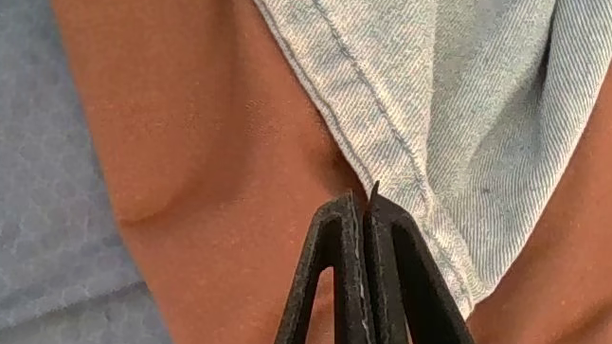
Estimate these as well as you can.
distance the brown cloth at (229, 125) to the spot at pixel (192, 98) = 1.6 centimeters.
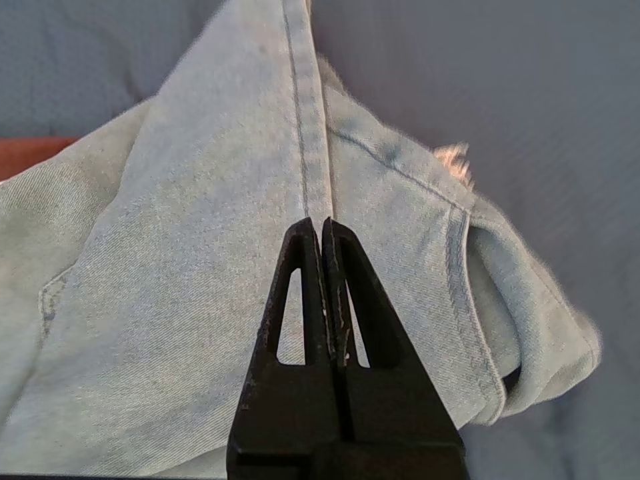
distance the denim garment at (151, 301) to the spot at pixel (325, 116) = 14.3 centimeters.
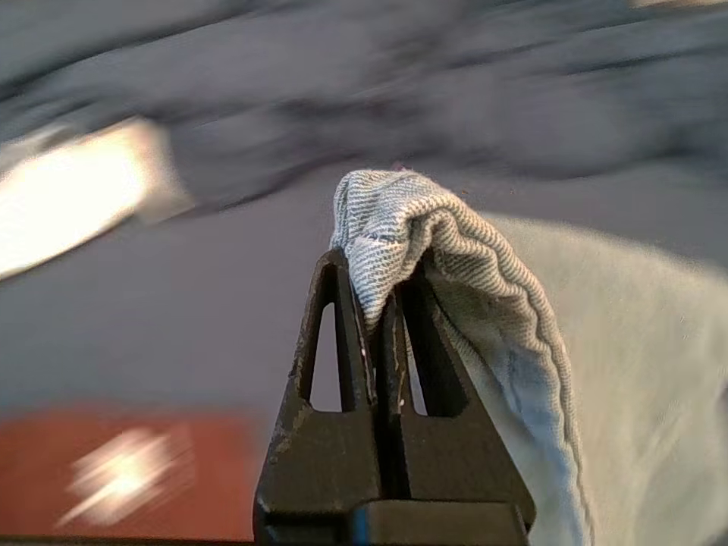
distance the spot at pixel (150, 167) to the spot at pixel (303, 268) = 29.9 centimeters.
